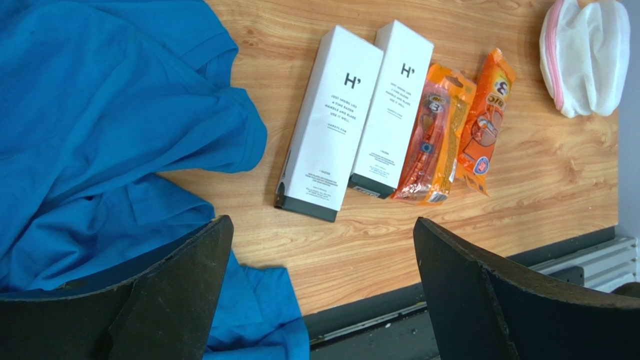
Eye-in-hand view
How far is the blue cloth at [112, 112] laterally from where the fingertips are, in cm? 14.9 cm to the left.
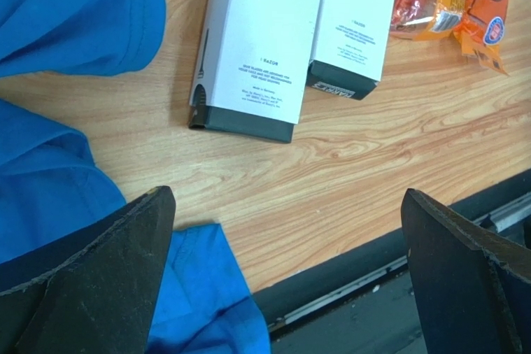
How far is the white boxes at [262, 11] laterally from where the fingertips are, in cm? 1.5 cm to the left.
